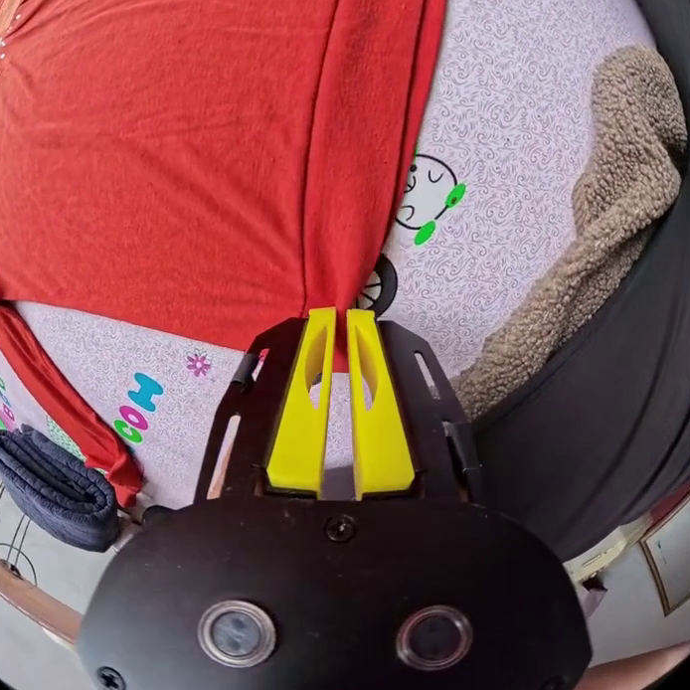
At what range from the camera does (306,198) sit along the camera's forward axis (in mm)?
126

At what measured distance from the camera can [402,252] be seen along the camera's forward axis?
14.9 centimetres

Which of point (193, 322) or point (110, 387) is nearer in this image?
point (193, 322)

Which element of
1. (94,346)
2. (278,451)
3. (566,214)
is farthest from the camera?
(94,346)

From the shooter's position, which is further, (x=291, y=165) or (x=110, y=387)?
(x=110, y=387)

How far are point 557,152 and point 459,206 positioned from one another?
0.08 meters

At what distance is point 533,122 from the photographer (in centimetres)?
10.5

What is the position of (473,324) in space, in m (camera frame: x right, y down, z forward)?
(0.085, -0.012, 0.175)

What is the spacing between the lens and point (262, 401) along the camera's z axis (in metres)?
0.08

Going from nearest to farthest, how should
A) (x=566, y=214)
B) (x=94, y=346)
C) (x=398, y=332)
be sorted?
(x=398, y=332) < (x=566, y=214) < (x=94, y=346)

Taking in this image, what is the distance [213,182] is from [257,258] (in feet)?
0.16

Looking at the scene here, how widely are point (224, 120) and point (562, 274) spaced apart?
0.20 meters

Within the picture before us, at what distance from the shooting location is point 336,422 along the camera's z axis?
0.710 ft

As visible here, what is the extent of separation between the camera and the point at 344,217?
0.13m

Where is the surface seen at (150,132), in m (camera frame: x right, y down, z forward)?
(-0.111, -0.119, 0.106)

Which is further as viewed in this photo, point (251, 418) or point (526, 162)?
point (526, 162)

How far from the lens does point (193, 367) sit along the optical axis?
0.19m

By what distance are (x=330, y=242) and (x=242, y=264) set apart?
0.172 ft

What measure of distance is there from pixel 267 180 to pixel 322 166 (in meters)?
0.03

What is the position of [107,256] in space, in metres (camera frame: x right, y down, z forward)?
(-0.162, -0.057, 0.143)

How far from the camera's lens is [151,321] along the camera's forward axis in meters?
0.17

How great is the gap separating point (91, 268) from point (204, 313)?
0.10 metres

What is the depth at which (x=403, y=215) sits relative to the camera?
13.8 cm
